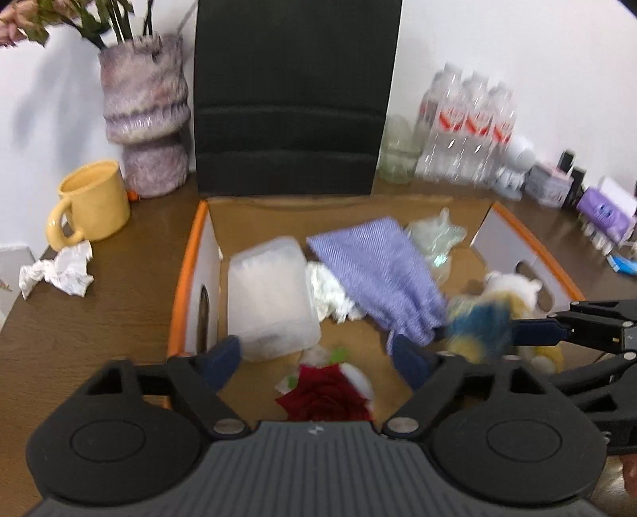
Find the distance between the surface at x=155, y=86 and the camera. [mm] ~290 mm
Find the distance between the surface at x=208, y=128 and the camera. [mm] ~339 mm
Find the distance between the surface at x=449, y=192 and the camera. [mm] ~492 mm
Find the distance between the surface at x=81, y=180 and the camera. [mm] ~308 mm
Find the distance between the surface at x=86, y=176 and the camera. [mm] ~315 mm
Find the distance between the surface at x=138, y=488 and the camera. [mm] ~34 mm
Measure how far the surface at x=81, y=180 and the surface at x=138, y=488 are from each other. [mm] ~437 mm
